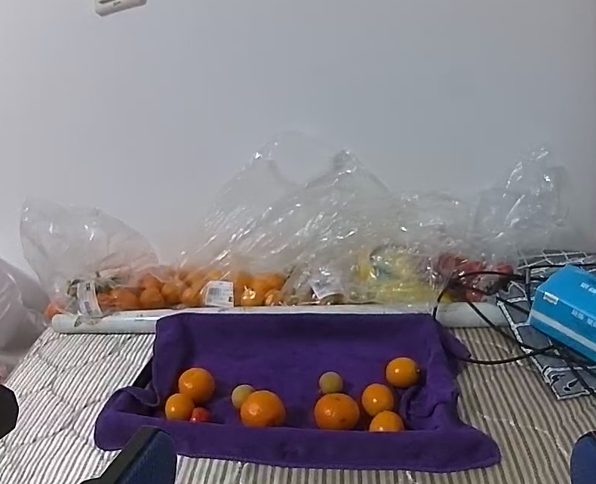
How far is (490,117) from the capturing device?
65.7 cm

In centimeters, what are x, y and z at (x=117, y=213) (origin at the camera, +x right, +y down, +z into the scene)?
(-31.6, -5.5, 76.7)

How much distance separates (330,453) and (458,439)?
0.375 feet

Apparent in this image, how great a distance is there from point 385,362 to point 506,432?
0.166m

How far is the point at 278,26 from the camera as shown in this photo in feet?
2.116

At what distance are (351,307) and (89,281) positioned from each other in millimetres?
386

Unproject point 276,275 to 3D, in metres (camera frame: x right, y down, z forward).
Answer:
(-0.032, 0.049, 0.690)

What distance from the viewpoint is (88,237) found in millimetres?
580

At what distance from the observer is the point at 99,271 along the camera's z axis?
2.177 feet

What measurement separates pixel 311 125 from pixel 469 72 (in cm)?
25.3

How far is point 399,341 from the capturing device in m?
0.539

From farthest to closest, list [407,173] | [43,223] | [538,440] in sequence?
[407,173], [43,223], [538,440]

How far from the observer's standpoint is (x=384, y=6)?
0.619 metres

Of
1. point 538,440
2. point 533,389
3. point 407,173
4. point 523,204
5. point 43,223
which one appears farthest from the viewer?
point 407,173

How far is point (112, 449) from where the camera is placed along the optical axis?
1.409 ft

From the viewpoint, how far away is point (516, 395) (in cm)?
43.3

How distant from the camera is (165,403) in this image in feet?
1.588

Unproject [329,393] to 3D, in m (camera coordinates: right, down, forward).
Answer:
(0.030, 0.156, 0.464)

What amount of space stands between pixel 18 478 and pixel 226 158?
0.534 metres

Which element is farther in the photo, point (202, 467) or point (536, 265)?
point (536, 265)

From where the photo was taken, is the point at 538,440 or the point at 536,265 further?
the point at 536,265

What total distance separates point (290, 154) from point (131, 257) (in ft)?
0.951

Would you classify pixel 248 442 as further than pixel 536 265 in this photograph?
No
